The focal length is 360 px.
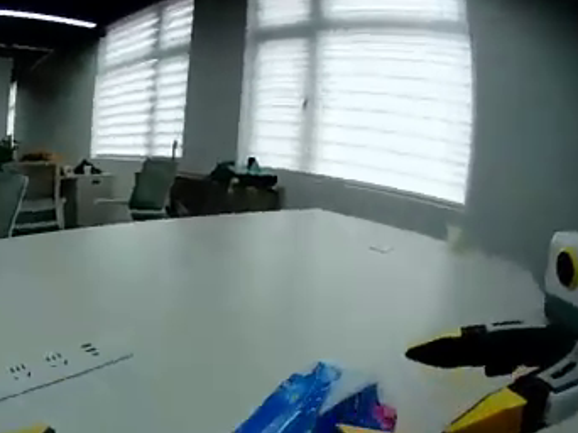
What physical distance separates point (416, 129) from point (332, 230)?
1130 mm

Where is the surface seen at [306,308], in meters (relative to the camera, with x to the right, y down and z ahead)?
(0.030, 0.142, 0.549)

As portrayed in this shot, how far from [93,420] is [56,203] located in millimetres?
2703

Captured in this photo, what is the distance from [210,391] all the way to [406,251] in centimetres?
99.2

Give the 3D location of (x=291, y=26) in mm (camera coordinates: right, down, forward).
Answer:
(99, -1479, 2524)

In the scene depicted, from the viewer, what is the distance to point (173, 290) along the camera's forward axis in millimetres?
536

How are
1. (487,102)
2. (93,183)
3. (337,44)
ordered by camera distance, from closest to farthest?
(487,102)
(337,44)
(93,183)

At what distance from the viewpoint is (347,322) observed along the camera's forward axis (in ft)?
1.710

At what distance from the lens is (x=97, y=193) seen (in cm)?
294.7

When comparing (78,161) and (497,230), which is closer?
(497,230)

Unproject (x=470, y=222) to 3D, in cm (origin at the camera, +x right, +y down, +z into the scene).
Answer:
(105.4, -0.2, 187.1)

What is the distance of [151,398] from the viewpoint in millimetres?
272

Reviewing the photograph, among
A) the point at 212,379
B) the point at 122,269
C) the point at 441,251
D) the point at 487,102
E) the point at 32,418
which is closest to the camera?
the point at 32,418

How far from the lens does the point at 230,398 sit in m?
0.297

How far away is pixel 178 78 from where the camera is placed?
330.7 cm

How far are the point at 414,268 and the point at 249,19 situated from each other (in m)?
2.599

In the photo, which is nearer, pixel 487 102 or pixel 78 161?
pixel 487 102

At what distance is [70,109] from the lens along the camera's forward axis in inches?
175.23

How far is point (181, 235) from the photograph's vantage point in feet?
3.065

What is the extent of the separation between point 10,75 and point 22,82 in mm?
546

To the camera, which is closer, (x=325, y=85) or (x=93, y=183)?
(x=325, y=85)

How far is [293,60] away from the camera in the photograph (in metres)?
2.533

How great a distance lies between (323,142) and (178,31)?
2154 millimetres
